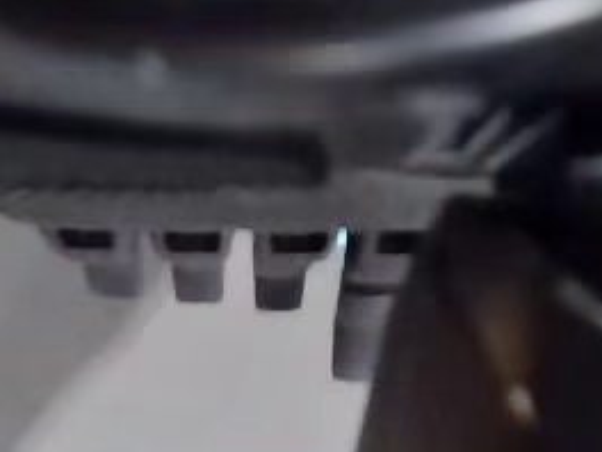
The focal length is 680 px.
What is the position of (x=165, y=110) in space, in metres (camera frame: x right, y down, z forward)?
(-0.011, -0.009, 0.055)

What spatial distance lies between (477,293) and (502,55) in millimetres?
17

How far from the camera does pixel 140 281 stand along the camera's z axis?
119 millimetres

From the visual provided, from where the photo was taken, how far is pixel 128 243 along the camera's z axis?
108mm

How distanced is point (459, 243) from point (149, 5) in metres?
0.03

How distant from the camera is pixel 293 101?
0.05 metres

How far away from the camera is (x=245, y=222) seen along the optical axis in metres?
0.08

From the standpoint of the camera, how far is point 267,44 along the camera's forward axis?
5.2 centimetres

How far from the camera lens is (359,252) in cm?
10.6

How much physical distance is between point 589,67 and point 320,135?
0.02 meters

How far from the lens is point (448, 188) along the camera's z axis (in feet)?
0.21

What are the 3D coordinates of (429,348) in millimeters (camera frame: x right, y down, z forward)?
(11, 11, 59)

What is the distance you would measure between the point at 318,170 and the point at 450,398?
0.02m

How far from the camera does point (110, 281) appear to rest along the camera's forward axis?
0.385 ft

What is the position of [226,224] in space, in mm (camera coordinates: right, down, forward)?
(-8, 0, 79)

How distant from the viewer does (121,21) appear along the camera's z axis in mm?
51
